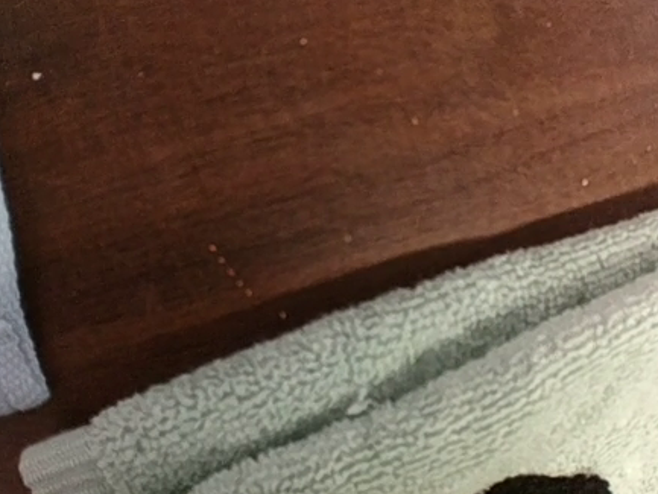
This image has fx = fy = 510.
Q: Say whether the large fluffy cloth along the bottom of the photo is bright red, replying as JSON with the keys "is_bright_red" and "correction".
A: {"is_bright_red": false, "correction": "The cloth is a pale greyish green, not bright red."}
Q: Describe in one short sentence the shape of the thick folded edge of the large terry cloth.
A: It is a long, rounded, roll-like strip.
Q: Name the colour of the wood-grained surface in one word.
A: Brown
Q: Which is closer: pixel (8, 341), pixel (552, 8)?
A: pixel (8, 341)
